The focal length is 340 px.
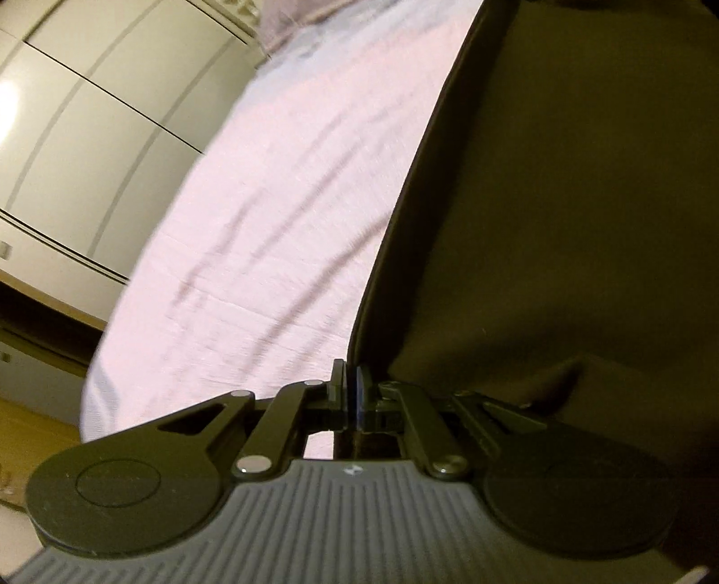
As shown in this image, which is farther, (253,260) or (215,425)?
(253,260)

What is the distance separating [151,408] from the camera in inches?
18.19

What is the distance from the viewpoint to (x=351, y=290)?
274 mm

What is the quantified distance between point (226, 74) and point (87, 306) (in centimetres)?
172.6

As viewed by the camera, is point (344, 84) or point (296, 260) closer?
point (296, 260)

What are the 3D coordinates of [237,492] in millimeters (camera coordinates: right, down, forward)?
(-21, 36, 50)

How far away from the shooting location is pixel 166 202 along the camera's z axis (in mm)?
1733

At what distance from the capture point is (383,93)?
386 mm

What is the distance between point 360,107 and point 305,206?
0.559 feet

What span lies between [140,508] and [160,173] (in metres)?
2.131

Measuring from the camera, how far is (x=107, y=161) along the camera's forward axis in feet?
4.716

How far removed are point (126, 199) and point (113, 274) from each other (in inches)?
18.06

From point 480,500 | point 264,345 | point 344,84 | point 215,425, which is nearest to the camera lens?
point 480,500

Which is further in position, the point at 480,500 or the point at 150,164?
the point at 150,164

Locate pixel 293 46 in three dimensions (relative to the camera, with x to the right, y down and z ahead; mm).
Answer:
(-218, -890, 926)

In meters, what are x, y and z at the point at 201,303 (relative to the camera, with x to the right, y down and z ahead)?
(-0.231, 0.012, 0.468)

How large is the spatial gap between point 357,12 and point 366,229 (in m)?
0.838

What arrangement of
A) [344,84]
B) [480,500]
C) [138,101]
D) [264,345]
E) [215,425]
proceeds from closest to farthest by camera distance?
[480,500] < [215,425] < [264,345] < [344,84] < [138,101]

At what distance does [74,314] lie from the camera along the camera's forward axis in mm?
1483

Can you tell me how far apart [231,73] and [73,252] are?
152.2 cm

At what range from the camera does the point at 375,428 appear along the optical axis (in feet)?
0.327

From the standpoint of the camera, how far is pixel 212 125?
178.8 cm

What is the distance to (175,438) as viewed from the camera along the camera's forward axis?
6.2 cm
